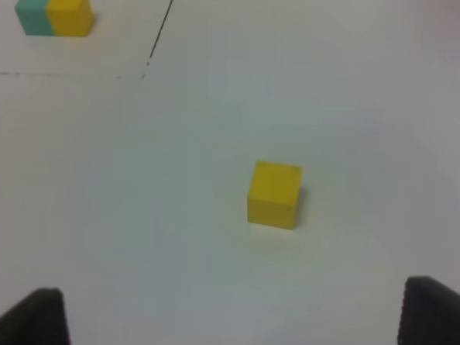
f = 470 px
- Is it a move to the right to line the TCP up with the yellow cube?
[A] No
[B] Yes
- B
- From the camera, how far is the yellow cube?
[A] 785 mm
[B] 388 mm
[C] 191 mm
- B
